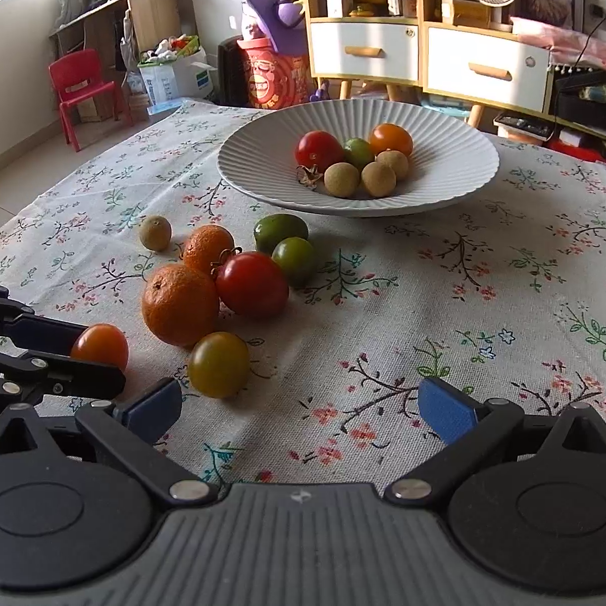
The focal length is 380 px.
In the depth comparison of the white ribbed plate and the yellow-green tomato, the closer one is the yellow-green tomato.
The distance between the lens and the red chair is 155.2cm.
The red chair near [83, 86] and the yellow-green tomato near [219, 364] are 212.5cm apart.
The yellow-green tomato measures 2.8cm across.
